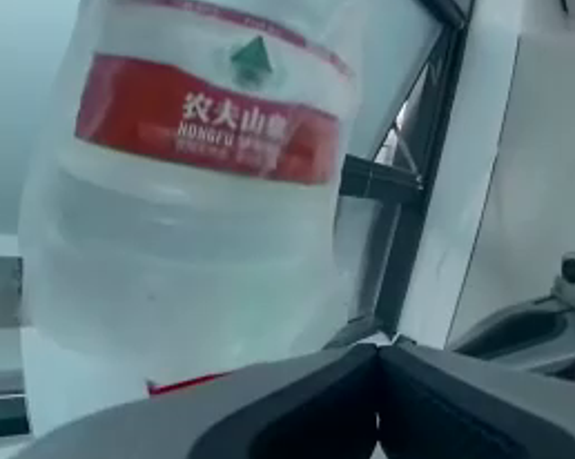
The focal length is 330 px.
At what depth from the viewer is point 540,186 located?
1036mm

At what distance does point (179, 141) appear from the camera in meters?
0.201

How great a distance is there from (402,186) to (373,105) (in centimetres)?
37.6

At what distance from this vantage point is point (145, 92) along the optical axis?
0.636 ft

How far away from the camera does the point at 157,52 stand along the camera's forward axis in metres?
0.188

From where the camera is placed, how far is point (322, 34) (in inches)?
8.53

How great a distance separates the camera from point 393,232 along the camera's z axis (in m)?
1.514

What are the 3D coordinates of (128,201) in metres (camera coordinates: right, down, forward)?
(-0.100, -0.016, 0.211)

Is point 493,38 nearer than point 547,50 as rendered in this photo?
No

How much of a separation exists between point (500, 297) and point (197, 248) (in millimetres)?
1306

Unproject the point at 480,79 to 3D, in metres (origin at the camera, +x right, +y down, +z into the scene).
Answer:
(0.821, -0.655, 1.199)

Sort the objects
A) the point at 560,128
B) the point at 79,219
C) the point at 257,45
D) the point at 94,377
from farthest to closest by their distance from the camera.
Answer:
the point at 560,128
the point at 94,377
the point at 79,219
the point at 257,45

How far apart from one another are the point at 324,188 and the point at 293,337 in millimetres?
148

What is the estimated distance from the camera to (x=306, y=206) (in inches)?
10.39

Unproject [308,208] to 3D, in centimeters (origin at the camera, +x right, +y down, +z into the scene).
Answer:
(1.6, -1.7, 26.8)

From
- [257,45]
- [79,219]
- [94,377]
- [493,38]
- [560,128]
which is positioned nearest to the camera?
[257,45]

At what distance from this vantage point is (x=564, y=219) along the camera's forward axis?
96.7 cm

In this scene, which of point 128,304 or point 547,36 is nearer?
point 128,304

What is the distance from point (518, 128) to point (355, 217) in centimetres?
81.0

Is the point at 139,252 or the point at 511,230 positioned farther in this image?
the point at 511,230

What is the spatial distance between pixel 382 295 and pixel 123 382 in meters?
1.410

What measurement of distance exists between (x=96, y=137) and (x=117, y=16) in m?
0.077

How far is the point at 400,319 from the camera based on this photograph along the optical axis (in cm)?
147.8
